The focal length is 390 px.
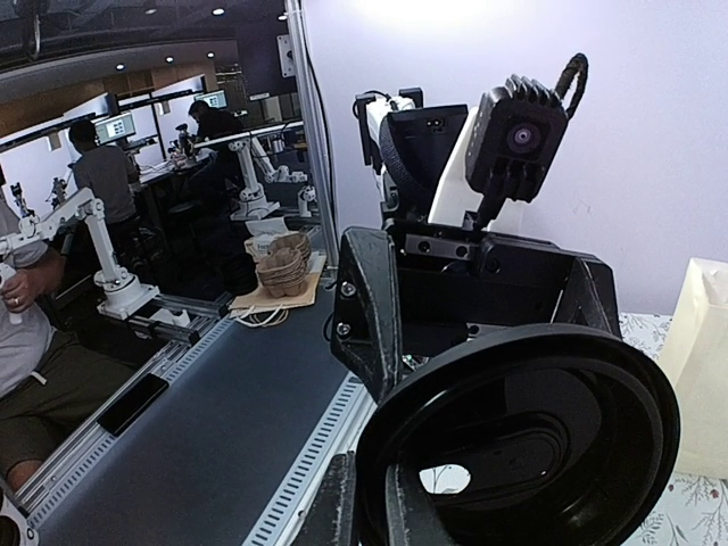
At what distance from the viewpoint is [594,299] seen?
0.15m

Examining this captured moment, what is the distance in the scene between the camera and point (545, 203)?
2.389 ft

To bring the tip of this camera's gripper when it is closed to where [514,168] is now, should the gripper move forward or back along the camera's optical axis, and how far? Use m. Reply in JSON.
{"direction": "forward", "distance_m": 0.065}

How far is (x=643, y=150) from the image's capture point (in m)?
0.59

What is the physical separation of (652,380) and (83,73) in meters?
5.01

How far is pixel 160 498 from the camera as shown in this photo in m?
0.45

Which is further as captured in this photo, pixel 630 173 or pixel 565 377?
pixel 630 173

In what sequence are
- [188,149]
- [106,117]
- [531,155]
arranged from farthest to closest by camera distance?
[188,149]
[106,117]
[531,155]

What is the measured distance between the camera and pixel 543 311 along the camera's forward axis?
18.7 cm

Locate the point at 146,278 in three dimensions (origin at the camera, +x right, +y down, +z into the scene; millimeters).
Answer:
(-1895, 67, 2988)

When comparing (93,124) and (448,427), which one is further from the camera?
(93,124)

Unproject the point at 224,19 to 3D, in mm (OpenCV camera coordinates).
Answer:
(-1814, -3221, 4052)

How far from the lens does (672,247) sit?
65.1 cm

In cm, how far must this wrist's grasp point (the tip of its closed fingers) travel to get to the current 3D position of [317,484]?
46.1

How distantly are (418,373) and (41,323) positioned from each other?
1158 mm

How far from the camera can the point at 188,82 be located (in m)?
3.99

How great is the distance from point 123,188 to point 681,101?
3.22 meters

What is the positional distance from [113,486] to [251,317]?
488mm

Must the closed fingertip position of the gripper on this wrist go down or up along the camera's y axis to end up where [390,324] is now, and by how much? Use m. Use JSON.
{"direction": "up", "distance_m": 0.034}

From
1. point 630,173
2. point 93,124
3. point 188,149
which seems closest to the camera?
point 630,173

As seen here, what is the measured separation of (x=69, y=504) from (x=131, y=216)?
2.70 meters

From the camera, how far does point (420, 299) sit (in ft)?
0.63

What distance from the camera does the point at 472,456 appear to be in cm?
9.4

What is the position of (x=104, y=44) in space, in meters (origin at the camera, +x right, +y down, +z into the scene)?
(-3.204, -2.760, 3.442)

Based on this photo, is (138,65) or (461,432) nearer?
(461,432)

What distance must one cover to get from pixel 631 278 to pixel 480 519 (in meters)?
0.83

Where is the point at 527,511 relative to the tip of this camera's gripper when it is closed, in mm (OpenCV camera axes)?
(49, 23, 5)
